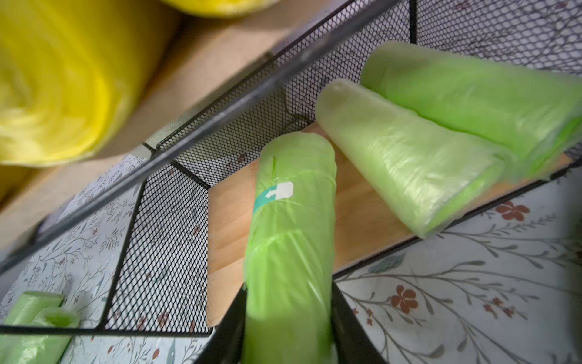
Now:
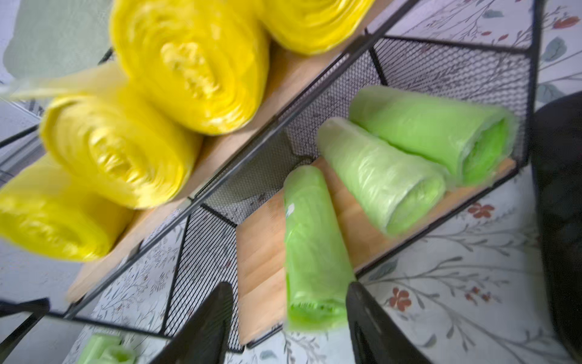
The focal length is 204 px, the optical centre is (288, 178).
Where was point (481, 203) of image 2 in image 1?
[514, 203]
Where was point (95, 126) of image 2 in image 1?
out of view
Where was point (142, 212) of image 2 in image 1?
[37, 171]
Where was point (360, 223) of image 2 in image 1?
[367, 207]
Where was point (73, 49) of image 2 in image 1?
out of view
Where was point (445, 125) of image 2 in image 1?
[518, 100]
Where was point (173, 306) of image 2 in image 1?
[127, 269]
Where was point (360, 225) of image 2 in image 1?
[366, 209]
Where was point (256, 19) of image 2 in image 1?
out of view
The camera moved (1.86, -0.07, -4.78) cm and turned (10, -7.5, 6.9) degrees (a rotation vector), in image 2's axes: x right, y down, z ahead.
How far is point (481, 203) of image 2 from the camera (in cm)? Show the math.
Same point in image 1: (514, 203)
Lens distortion: small
Corrected for the turn = (514, 203) rotated by (-10, 7.5, -6.9) degrees = (597, 213)
Parallax in x = 597 - 481 = 116 px
Pixels from centre = 597 - 288 = 309 px
Depth = (focal length * move right - pixels from centre * move ahead) / parallax = (204 * 1.86 - 309 * (-4.78)) / 116 = (379.44 - (-1477.02)) / 116 = 1856.46 / 116 = 16.0 cm
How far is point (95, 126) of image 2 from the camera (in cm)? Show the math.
Same point in image 1: out of view, so can't triangulate
Depth by eye ~ 7.3 cm
